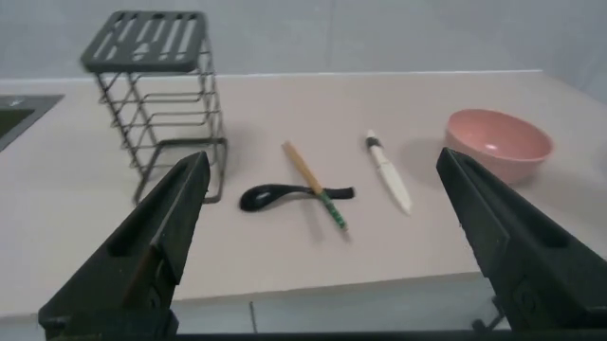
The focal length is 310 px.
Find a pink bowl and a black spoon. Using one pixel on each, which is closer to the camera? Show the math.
Pink bowl: at (499, 142), depth ≈ 52.5 cm
Black spoon: at (259, 197), depth ≈ 40.6 cm
Compare the depths: 40.6 < 52.5
Closer: black spoon
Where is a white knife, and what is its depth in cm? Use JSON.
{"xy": [389, 170], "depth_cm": 48.6}
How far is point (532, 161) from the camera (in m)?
0.412
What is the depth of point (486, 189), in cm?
9.9
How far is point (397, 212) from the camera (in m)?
0.425
